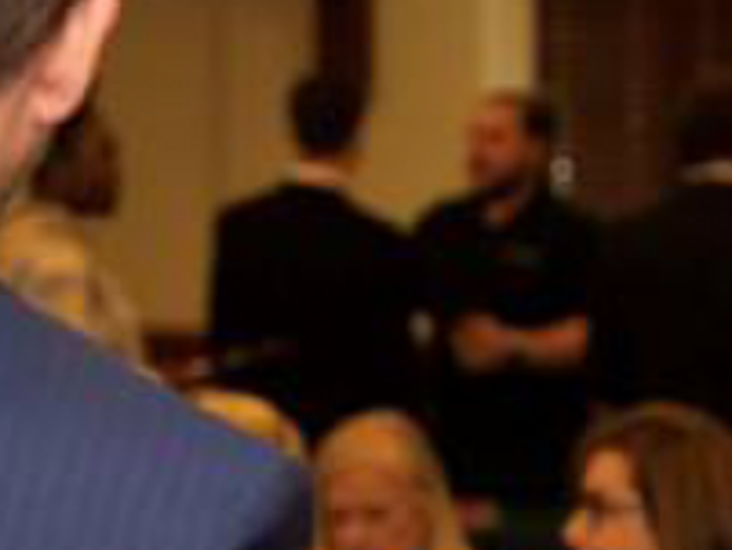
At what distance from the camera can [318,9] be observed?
51.8 ft

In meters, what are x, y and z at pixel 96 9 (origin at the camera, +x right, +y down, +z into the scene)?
(-0.11, -0.11, 2.24)

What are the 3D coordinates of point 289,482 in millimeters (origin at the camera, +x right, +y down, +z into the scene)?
(-30, 82, 2211)

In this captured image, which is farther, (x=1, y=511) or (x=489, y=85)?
(x=489, y=85)

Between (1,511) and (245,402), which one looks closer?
(1,511)

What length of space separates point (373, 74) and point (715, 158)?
5550mm

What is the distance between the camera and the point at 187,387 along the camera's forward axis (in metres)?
10.1

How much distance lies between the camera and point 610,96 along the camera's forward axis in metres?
15.6

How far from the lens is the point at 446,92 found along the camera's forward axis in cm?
1556

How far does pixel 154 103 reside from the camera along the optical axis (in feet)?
54.6

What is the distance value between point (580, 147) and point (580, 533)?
9.02m

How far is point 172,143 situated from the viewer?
1665 centimetres

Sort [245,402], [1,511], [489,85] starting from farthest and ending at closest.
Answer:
1. [489,85]
2. [245,402]
3. [1,511]

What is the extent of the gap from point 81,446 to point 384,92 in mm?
13563

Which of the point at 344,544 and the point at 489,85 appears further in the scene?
the point at 489,85

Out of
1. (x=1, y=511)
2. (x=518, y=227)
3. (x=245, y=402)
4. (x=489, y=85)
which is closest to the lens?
(x=1, y=511)

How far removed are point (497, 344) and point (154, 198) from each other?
5743mm

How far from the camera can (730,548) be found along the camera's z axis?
6555 millimetres

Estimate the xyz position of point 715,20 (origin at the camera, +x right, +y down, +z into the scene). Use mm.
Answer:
(971, -709, 15463)

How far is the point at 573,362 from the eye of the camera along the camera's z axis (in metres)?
11.0

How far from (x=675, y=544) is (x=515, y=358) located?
4.51 metres

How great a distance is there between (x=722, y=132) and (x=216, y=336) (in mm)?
1488

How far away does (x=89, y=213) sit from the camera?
9.31 meters
